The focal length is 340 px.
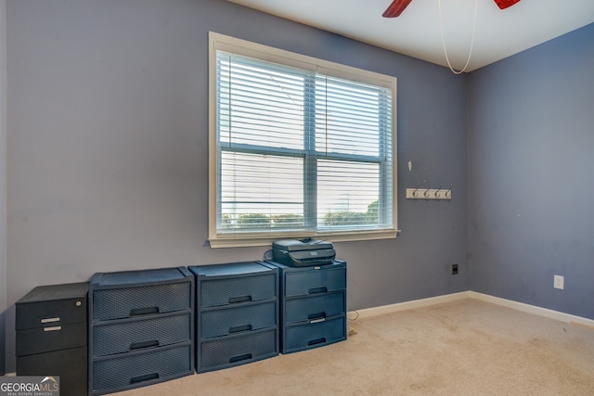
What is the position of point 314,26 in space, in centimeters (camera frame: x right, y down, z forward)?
(15, -149, 298)

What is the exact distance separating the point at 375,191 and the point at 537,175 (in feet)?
5.17

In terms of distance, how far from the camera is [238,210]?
8.66 ft

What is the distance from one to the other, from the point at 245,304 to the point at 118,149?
1309mm

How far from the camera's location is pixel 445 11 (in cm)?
271

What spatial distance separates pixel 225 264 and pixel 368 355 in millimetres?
1204

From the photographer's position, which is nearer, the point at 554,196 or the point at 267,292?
the point at 267,292

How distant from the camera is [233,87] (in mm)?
2621

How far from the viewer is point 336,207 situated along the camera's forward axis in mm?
3096

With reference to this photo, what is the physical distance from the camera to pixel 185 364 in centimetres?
209

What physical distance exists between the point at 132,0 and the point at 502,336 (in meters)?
3.70

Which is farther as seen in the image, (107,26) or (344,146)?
(344,146)

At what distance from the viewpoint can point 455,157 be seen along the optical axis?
3.89 m

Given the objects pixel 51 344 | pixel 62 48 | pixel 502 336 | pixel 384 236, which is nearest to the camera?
pixel 51 344

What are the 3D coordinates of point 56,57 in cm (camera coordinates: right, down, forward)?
(-146, -86, 209)

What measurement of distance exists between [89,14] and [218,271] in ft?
6.02

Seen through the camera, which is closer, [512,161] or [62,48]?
[62,48]

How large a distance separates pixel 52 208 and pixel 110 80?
88 centimetres

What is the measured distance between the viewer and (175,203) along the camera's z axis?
241cm

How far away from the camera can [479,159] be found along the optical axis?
3.88 metres

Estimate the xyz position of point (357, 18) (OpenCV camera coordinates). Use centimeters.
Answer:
(50, -148, 282)

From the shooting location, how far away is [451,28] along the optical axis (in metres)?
2.98

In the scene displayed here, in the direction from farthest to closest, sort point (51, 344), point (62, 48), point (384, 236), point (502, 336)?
point (384, 236) → point (502, 336) → point (62, 48) → point (51, 344)
